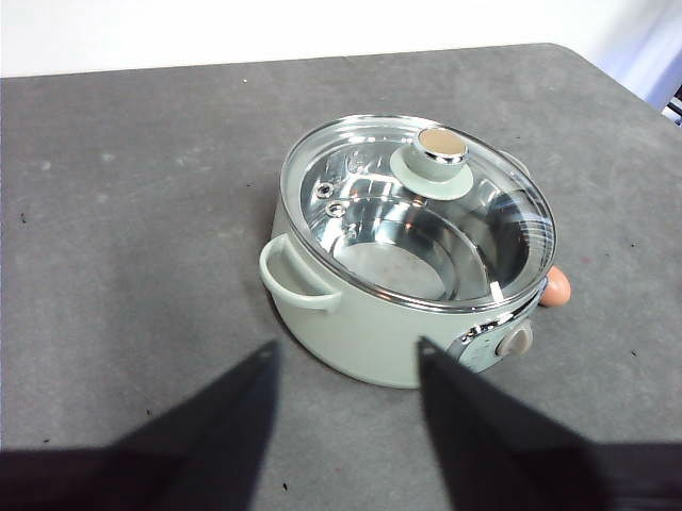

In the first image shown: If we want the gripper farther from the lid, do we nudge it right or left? Left
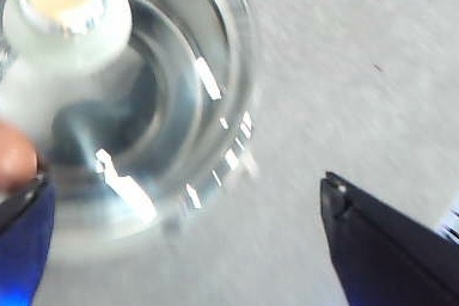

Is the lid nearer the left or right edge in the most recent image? Left
